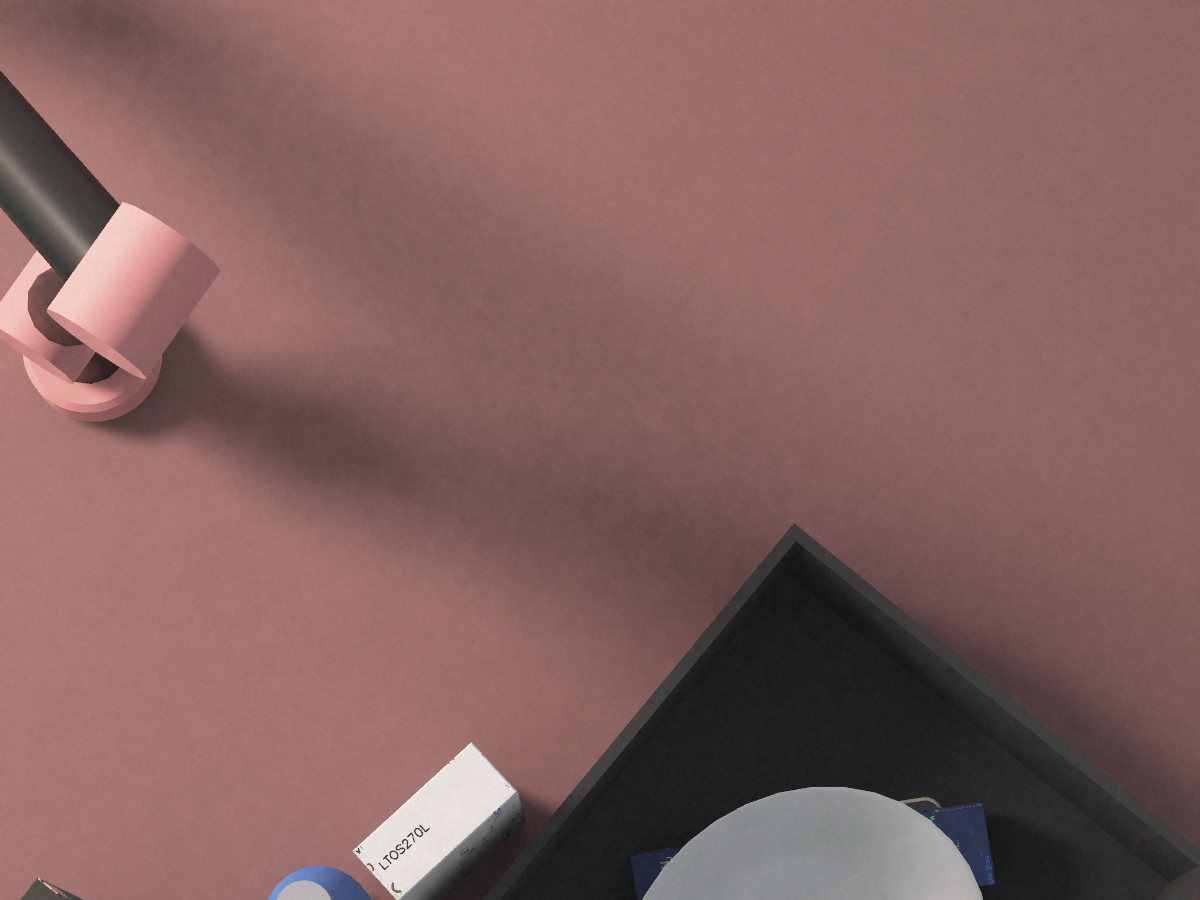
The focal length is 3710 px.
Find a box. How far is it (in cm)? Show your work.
Position in the image: (443, 829)
Edge pixels: (384, 887), (503, 777)
Span in the image = √((503 − 384)² + (887 − 777)²) = 162 px
Actual span ≈ 8.7 cm
Distance from the camera = focal length × actual span / span in the image = 3710 × 8.7 / 162 = 199.2 cm
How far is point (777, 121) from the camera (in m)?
2.252
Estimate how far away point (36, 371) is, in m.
2.190
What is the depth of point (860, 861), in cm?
205.7
